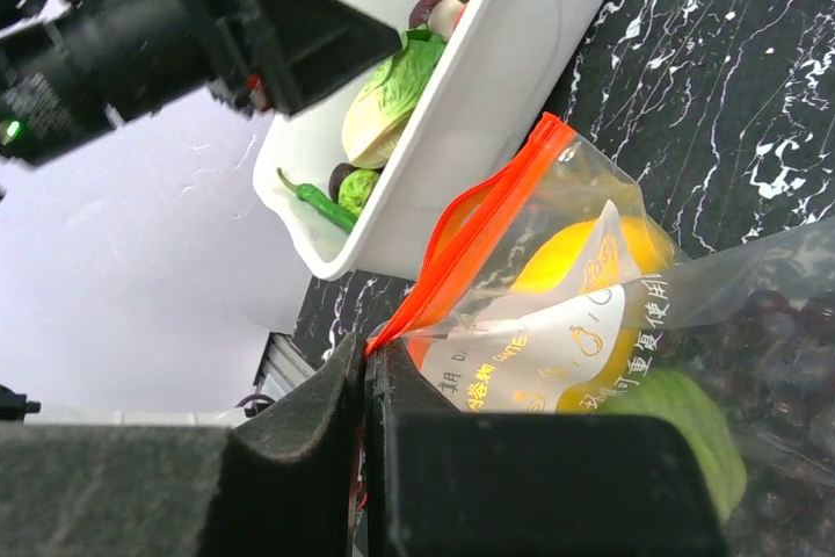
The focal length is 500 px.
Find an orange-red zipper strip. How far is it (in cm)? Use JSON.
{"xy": [484, 232], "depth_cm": 15.6}
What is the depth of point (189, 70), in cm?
25.0
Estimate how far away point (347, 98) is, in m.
0.663
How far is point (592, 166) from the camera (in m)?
0.182
